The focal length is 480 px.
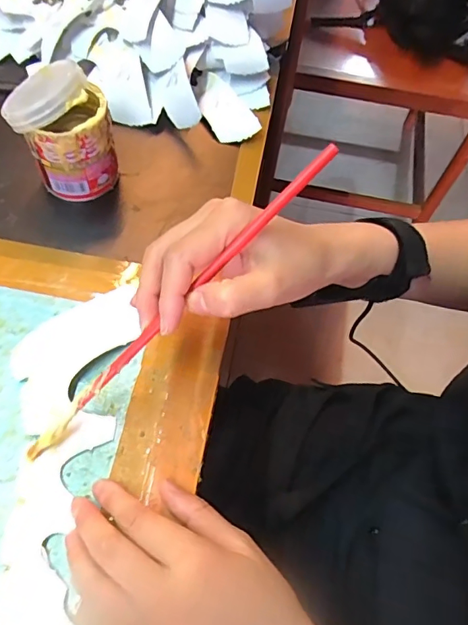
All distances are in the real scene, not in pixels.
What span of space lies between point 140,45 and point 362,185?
1.329 metres

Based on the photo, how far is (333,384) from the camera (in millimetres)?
622

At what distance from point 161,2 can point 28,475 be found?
426mm

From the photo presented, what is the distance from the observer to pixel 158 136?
1.438 feet

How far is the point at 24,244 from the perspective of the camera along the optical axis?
0.366 m

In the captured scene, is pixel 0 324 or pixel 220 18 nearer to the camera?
pixel 0 324

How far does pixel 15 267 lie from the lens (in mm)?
354

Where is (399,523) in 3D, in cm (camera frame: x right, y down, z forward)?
(12.2, 15.7, 36.0)

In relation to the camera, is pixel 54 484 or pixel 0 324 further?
pixel 0 324

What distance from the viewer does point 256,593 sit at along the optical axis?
0.804 ft

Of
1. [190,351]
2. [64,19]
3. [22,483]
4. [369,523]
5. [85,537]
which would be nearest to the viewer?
[85,537]

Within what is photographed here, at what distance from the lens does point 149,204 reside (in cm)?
39.2

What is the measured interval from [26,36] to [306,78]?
682mm

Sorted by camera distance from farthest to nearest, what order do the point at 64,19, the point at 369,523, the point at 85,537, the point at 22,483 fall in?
the point at 64,19 → the point at 369,523 → the point at 22,483 → the point at 85,537

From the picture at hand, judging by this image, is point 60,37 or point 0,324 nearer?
point 0,324

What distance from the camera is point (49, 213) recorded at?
38.4 centimetres

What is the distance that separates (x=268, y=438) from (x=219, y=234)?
0.286 m

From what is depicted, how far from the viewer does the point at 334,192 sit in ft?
4.150

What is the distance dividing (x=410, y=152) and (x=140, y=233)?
1.447 metres

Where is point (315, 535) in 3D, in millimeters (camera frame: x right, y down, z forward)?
(69, 191, 415)

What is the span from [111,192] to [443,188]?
0.960 metres

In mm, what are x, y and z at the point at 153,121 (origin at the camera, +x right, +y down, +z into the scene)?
(-75, -176, 435)

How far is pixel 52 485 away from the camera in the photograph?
284 millimetres
